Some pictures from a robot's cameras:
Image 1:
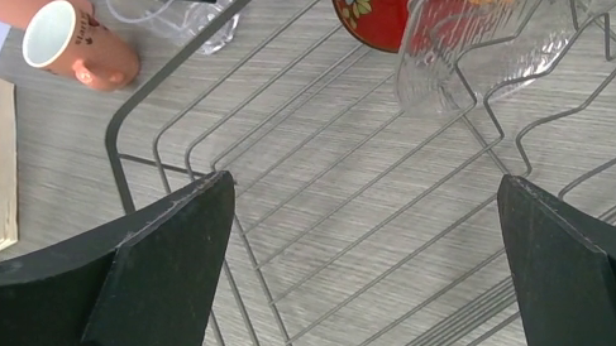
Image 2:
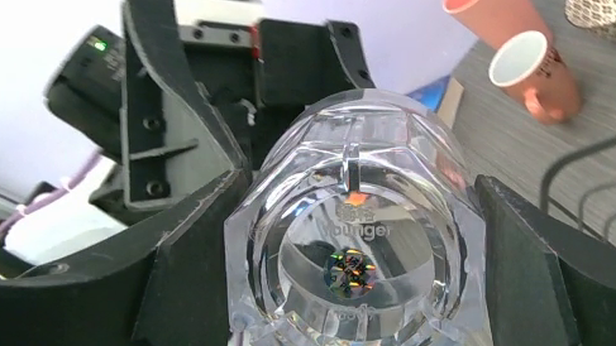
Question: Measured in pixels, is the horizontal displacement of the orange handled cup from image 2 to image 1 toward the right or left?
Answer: left

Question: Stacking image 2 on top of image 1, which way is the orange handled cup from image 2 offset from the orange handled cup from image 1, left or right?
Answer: right

